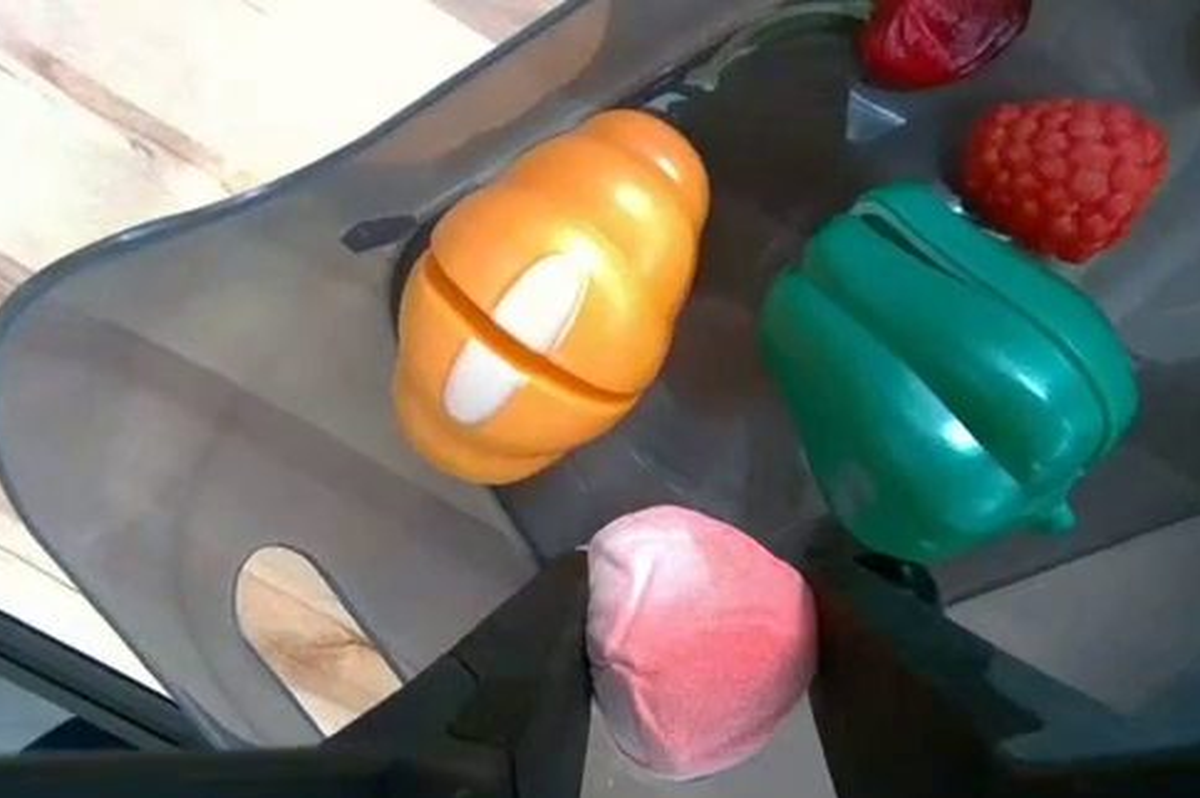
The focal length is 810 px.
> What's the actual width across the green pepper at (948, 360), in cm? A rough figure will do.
The width across the green pepper at (948, 360) works out to 5 centimeters.
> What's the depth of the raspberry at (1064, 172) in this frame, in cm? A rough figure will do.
Looking through the camera, the raspberry at (1064, 172) is about 11 centimeters away.
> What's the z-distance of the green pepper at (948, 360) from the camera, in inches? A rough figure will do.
The distance from the camera to the green pepper at (948, 360) is 4 inches.
